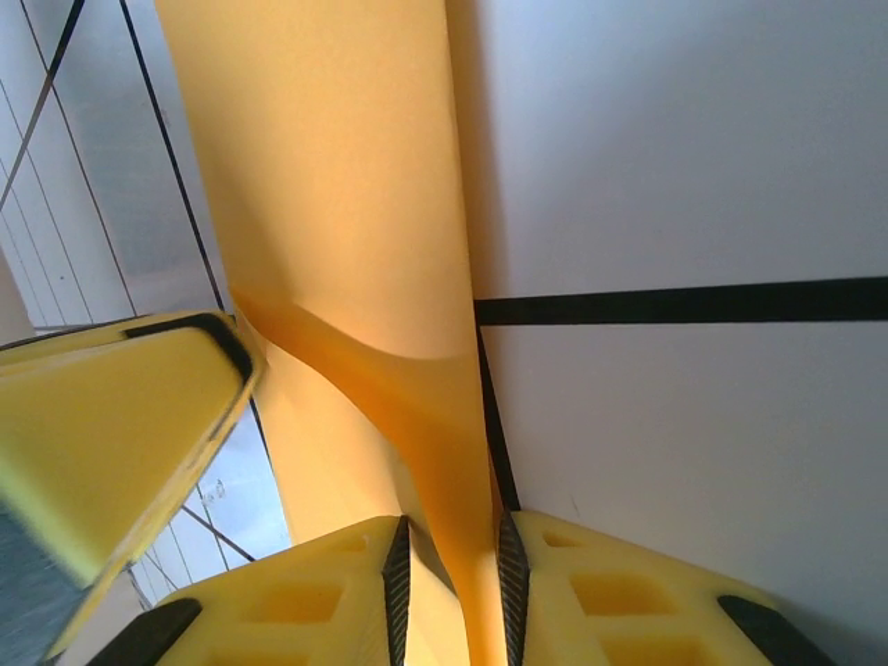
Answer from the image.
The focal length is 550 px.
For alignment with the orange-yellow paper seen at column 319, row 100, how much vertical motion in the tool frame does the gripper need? 6.7 cm up in the wrist view.
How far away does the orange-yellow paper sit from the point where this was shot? Roughly 8.8 cm from the viewpoint.
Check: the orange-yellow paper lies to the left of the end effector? yep
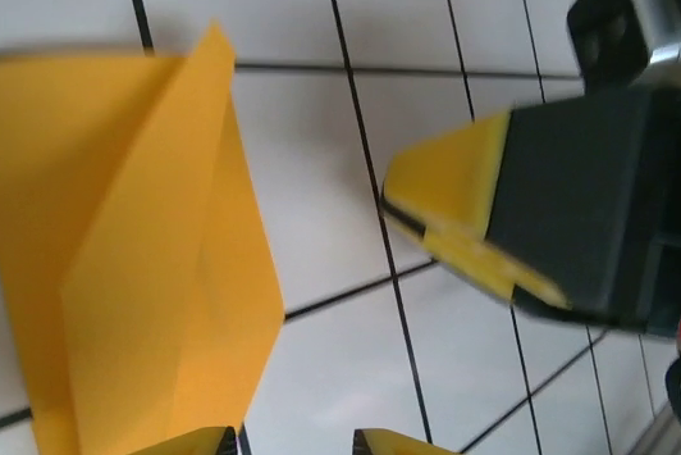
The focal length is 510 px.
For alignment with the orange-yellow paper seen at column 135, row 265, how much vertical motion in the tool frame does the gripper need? 0.2 cm up in the wrist view.
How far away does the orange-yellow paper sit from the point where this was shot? Roughly 15.8 cm from the viewpoint.
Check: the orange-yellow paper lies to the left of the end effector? yep
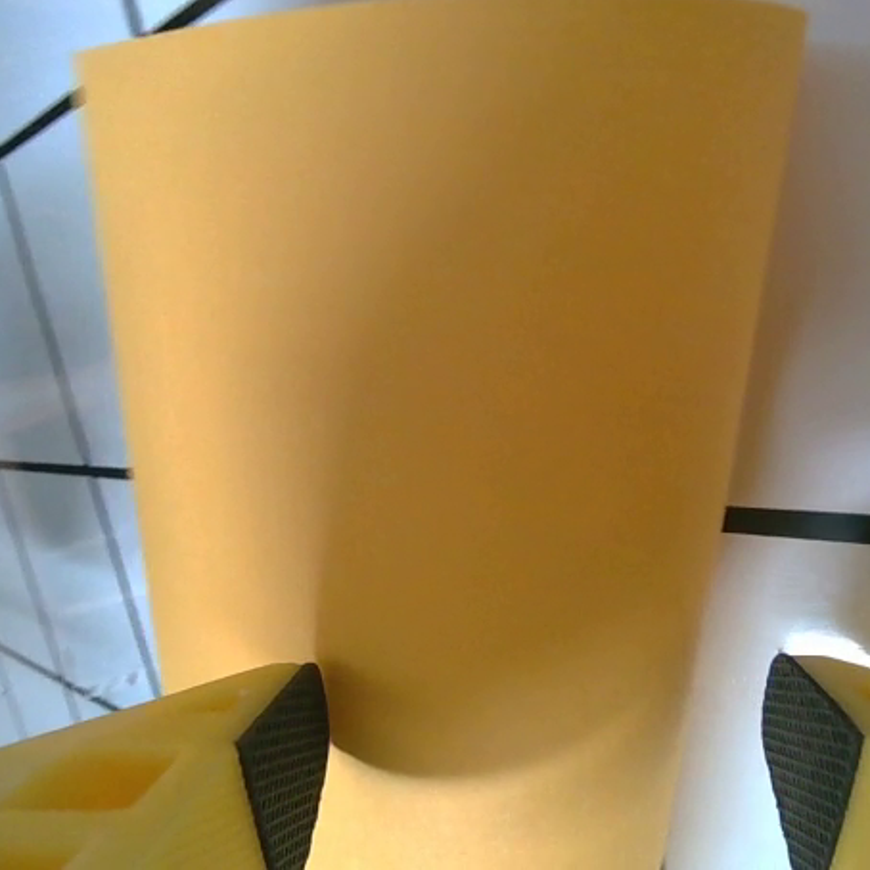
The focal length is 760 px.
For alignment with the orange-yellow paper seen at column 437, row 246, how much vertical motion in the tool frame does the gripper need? 5.3 cm up in the wrist view.
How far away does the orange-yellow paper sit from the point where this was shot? Roughly 7.8 cm from the viewpoint.
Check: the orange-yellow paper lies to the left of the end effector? yep
